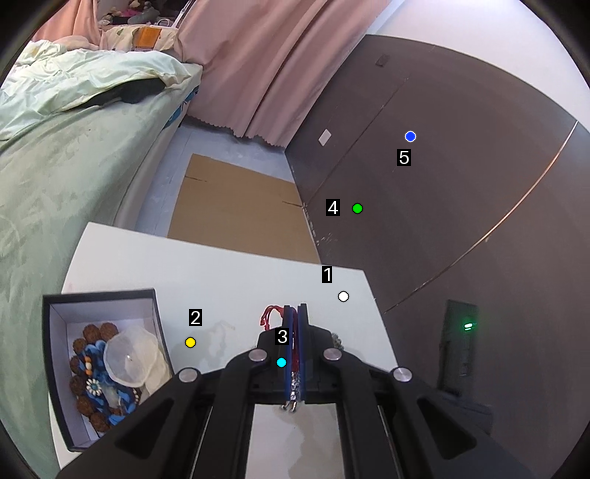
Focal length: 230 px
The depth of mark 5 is 72.9cm.
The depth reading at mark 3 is 7.9cm.
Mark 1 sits 34.4cm from the camera.
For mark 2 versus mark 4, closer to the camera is mark 2.
